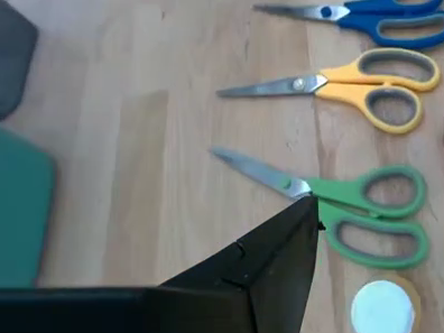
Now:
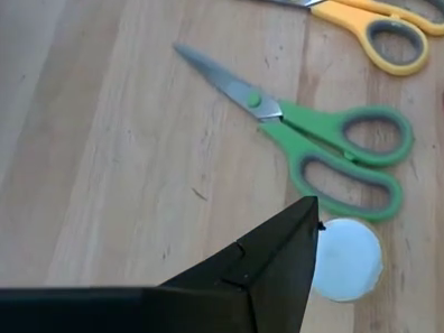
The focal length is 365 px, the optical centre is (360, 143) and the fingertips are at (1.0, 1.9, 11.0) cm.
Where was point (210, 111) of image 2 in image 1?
[251, 198]
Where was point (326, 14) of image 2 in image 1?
[329, 95]
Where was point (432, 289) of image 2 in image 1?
out of view
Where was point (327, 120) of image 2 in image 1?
[349, 187]
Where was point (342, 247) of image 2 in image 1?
[378, 306]
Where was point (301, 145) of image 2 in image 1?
[332, 213]
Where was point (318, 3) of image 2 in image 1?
[321, 87]
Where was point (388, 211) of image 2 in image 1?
[418, 255]
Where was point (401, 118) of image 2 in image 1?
[411, 170]
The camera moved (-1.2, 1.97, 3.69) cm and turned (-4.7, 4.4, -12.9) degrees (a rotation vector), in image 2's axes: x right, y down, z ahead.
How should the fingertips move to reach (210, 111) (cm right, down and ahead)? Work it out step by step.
Match in image 1: (251, 198)
Lens distortion: small
With the camera's turn undone = (251, 198) rotated by (4.7, -4.4, 12.9) degrees = (214, 140)
Parallax in y = 140 − 111 = 29 px
Pixels from centre = 140 − 143 = -3 px
Depth = (focal length × move down − pixels from centre × move ahead) ÷ parallax = (365 × 1.97 − (-3) × 3.69) ÷ 29 = (719.05 − (-11.07)) ÷ 29 = 730.12 ÷ 29 = 25.2 cm
Right of the camera = (x − centre x) × depth ÷ focal length = (210 − 360) × 25.2 ÷ 365 = -10.4 cm
Down from the camera = (y − centre y) × depth ÷ focal length = (111 − 143) × 25.2 ÷ 365 = -2.2 cm
From the fingertips = (right, down, depth) − fingertips = (-10.4, -2.2, 25.2) − (1.0, 1.9, 11.0) = (-11.4, -4.1, 14.2) cm
Would the fingertips close on that exact spot? no
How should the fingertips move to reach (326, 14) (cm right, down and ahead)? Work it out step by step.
Match in image 1: (329, 95)
Lens distortion: small
With the camera's turn undone = (329, 95) rotated by (4.7, -4.4, 12.9) degrees = (315, 55)
Parallax in y = 55 − 14 = 41 px
Pixels from centre = 55 − 143 = -88 px
Depth = (focal length × move down − pixels from centre × move ahead) ÷ parallax = (365 × 1.97 − (-88) × 3.69) ÷ 41 = (719.05 − (-324.72)) ÷ 41 = 1043.77 ÷ 41 = 25.5 cm
Right of the camera = (x − centre x) × depth ÷ focal length = (326 − 360) × 25.5 ÷ 365 = -2.4 cm
Down from the camera = (y − centre y) × depth ÷ focal length = (14 − 143) × 25.5 ÷ 365 = -9.0 cm
From the fingertips = (right, down, depth) − fingertips = (-2.4, -9.0, 25.5) − (1.0, 1.9, 11.0) = (-3.4, -10.9, 14.5) cm
Would the fingertips close on that exact spot? no
